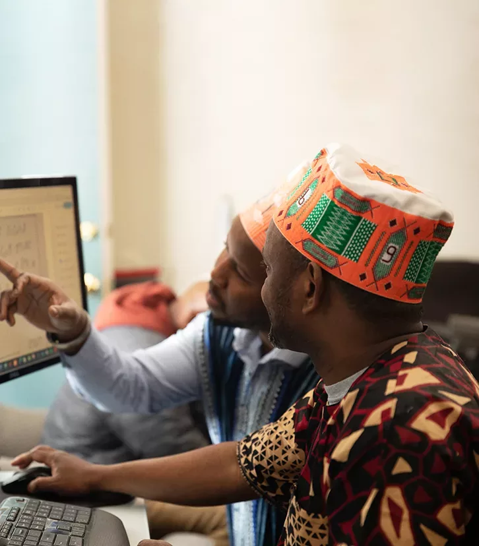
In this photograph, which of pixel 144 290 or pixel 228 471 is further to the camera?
pixel 144 290

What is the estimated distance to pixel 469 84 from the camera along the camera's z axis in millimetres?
1887

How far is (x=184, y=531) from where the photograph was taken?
134cm

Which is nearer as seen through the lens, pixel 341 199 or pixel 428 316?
pixel 341 199

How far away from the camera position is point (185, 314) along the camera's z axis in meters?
2.08

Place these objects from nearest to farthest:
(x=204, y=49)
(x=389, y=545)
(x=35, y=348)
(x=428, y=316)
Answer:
(x=389, y=545) < (x=35, y=348) < (x=428, y=316) < (x=204, y=49)

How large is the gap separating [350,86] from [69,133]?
3.56ft

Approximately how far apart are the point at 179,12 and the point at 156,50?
212 millimetres

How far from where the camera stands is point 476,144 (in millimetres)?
1906

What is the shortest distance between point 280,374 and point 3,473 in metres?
0.54

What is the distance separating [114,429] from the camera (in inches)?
63.2

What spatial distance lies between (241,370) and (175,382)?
0.15 metres

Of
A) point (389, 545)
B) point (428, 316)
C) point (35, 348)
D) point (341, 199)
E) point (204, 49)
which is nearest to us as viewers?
point (389, 545)

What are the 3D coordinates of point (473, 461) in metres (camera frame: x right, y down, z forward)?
(0.23, 0.19, 0.62)

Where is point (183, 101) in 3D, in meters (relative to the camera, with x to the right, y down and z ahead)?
(-0.25, -0.77, 2.78)

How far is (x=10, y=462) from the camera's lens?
3.78 ft

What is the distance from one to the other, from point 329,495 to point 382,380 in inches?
5.3

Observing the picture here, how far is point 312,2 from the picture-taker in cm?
217

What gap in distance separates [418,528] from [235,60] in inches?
87.3

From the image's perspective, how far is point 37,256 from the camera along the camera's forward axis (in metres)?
1.10

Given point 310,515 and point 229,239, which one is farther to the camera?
point 229,239

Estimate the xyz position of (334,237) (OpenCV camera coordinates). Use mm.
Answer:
(110, -41, 724)

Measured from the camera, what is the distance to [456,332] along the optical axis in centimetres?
178
